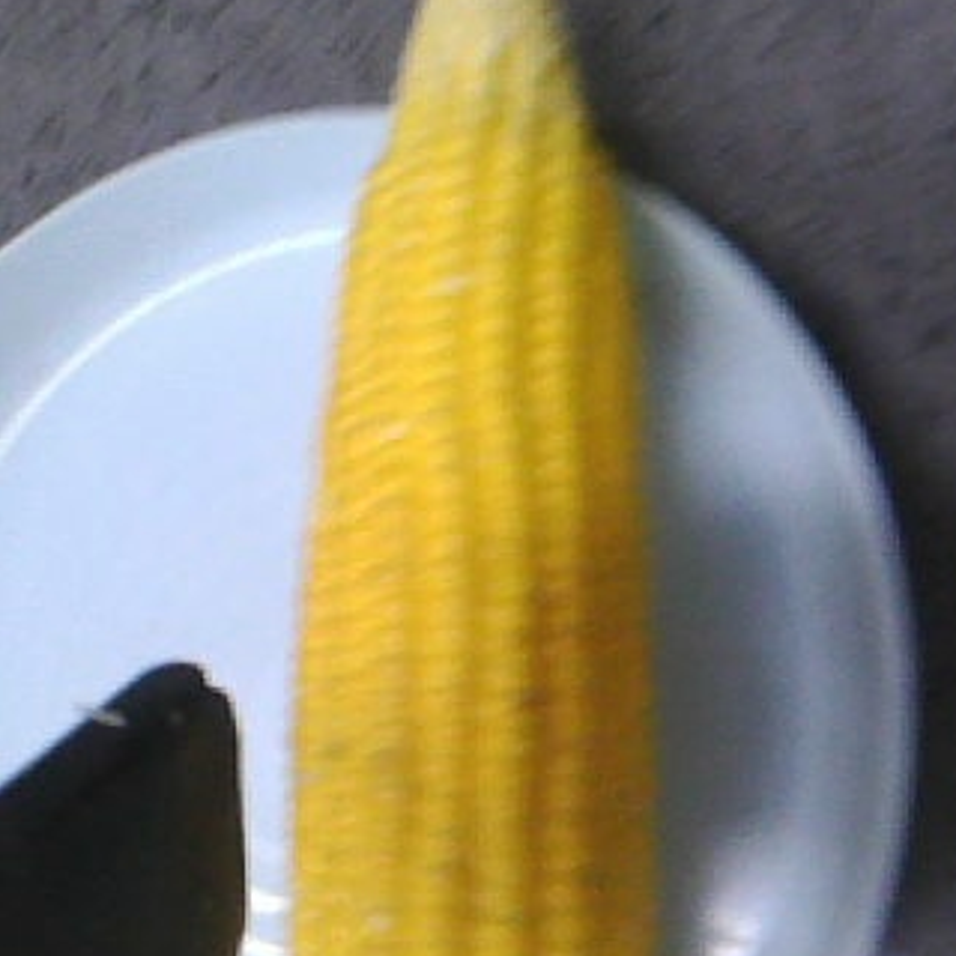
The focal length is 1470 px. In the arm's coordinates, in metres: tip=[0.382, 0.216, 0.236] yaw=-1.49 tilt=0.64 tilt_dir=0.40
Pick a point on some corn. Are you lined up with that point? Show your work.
Corn: at (476, 915)
Where the gripper would land if it went straight down: (850, 743)
Offset right in the picture ≈ -0.041 m
Offset up in the picture ≈ -0.018 m
Picture right, in the arm's axes = (cos(yaw), sin(yaw)) = (cos(-1.49), sin(-1.49)) = (0.081, -0.997)
Picture up, in the arm's axes = (-sin(yaw), cos(yaw)) = (0.997, 0.081)
Move = offset right · picture right + offset up · picture up = -0.041 · (0.081, -0.997) + (-0.018) · (0.997, 0.081) = (-0.021, 0.039) m
New position = tip + move = (0.382, 0.216) + (-0.021, 0.039) = (0.361, 0.255) m
Distance to move = √((-0.021)² + 0.039²) = 0.044 m
Lined up (within 0.02 m)? 0.044 ≥ 0.02, so no
